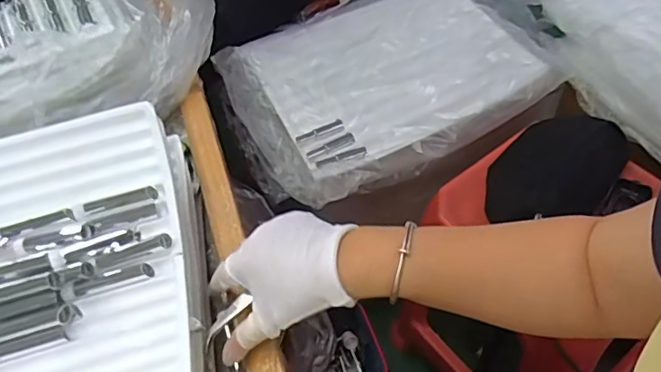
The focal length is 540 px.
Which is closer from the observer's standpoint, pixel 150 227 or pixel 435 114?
pixel 150 227

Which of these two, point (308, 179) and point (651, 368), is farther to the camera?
point (308, 179)

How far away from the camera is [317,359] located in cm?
75.0

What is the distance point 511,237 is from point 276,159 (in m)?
0.52

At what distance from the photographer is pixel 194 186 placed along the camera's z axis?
1.852 feet

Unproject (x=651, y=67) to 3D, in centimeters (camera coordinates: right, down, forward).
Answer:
(43.9, -16.2, 70.7)

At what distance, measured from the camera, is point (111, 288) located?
1.366 ft

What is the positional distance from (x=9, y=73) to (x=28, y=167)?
0.15 meters

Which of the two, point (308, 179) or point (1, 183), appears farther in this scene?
point (308, 179)

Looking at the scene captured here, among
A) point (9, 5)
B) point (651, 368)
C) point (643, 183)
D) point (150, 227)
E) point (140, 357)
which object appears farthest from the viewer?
point (643, 183)

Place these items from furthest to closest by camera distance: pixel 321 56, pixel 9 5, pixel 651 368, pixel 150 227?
pixel 321 56
pixel 9 5
pixel 150 227
pixel 651 368

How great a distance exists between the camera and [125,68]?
0.59 m

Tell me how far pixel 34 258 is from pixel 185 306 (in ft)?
0.41

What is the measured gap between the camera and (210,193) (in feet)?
1.82

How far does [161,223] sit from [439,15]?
705mm

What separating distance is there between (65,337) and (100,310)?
28 mm

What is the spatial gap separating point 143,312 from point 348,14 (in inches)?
29.03

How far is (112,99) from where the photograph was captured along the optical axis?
602 millimetres

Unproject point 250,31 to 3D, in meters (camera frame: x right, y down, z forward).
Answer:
(-0.173, -0.339, 1.207)

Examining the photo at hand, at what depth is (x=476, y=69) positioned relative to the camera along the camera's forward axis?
864 mm

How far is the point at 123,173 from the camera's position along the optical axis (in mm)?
470

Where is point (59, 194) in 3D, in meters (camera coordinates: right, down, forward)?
(-0.225, 0.007, 0.465)

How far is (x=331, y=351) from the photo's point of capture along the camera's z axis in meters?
0.74
